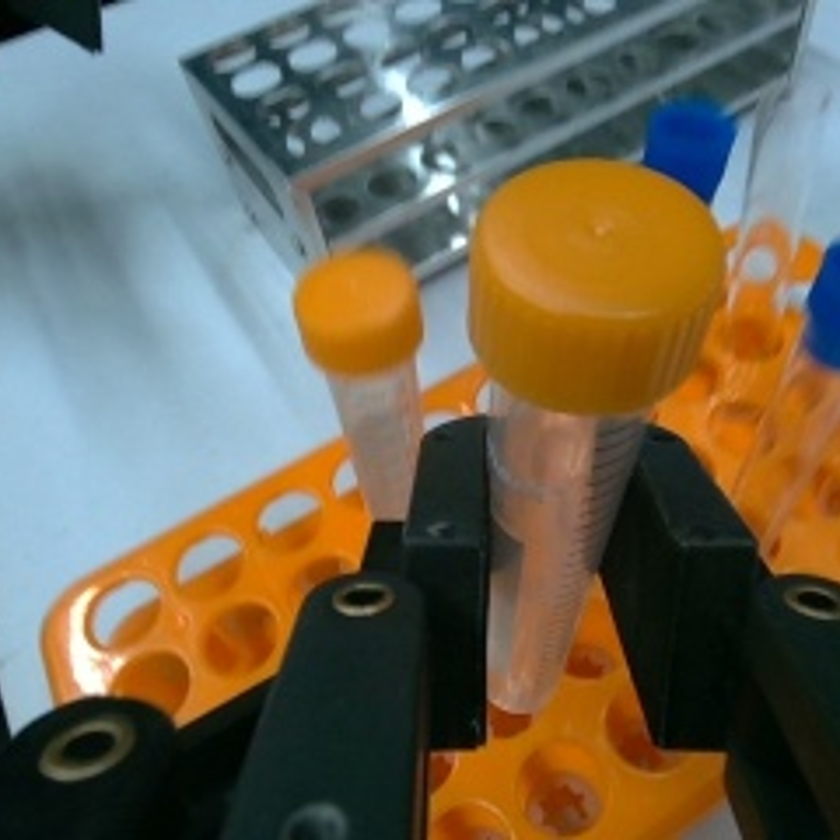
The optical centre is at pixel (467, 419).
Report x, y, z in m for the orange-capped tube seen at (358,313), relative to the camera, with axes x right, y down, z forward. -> (-0.017, -0.017, 0.120)
